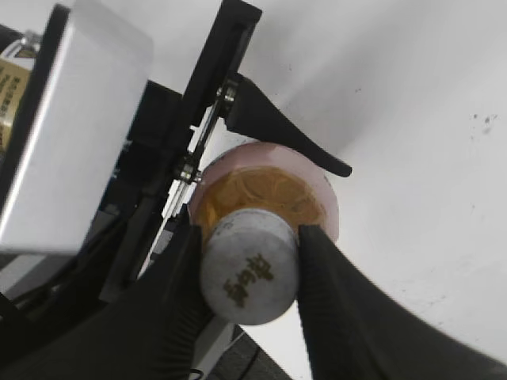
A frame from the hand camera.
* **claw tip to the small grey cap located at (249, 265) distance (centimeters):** 1.6
